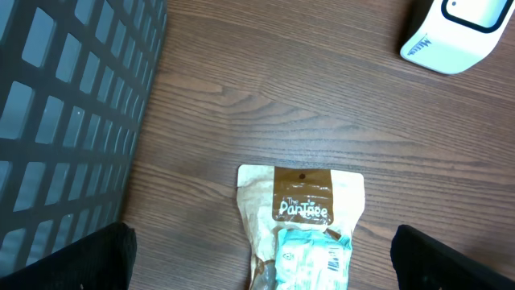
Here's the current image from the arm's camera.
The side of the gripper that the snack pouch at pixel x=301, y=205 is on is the right.
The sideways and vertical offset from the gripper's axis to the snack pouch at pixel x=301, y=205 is 0.05 m to the right and 0.12 m down.
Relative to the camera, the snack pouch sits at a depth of 0.30 m.
